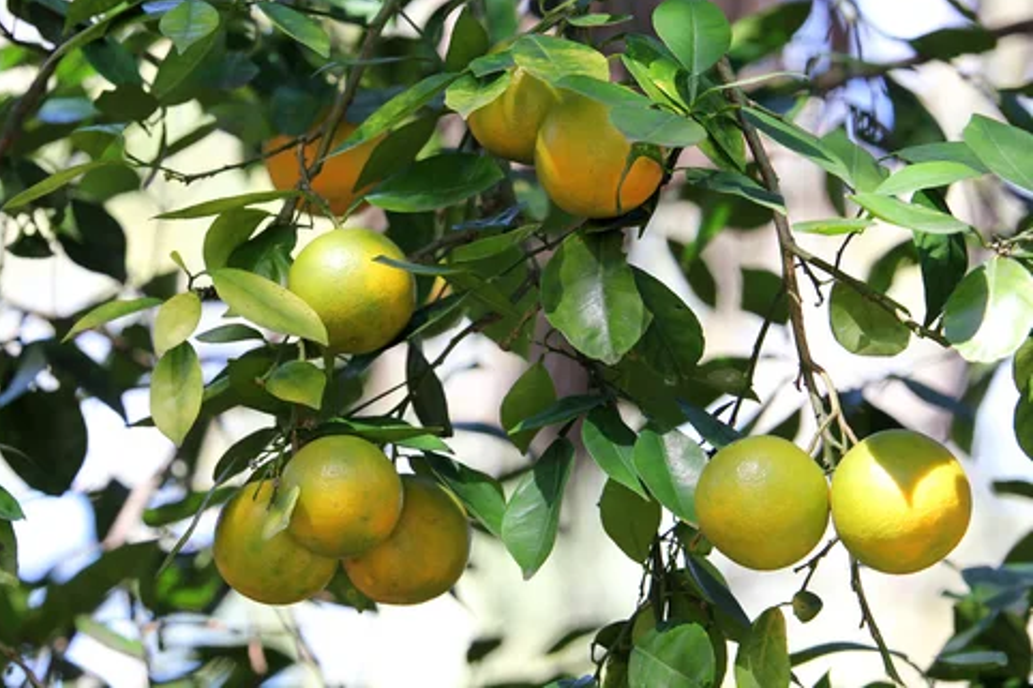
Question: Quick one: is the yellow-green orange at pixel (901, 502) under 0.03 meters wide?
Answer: no

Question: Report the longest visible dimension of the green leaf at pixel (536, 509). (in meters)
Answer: around 0.08 meters

